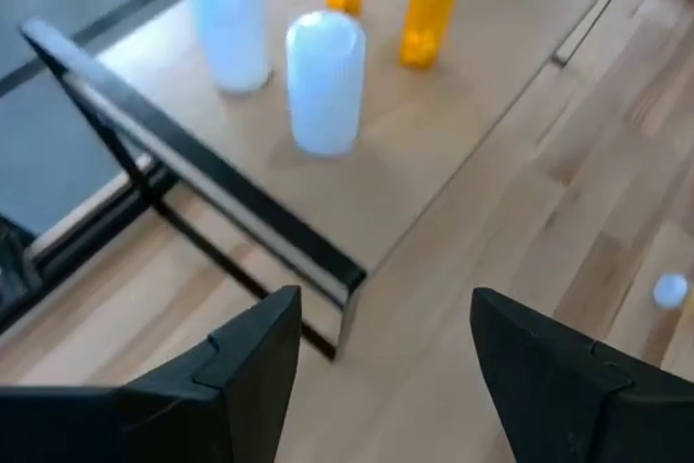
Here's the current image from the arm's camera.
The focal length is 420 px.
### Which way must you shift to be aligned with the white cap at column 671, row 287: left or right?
right

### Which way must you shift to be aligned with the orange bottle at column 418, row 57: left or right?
right

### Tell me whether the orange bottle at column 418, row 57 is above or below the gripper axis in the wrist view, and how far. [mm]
up by 70 millimetres

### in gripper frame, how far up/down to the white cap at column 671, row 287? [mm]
down by 101 millimetres

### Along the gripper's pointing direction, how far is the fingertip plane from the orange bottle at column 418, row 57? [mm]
about 158 millimetres

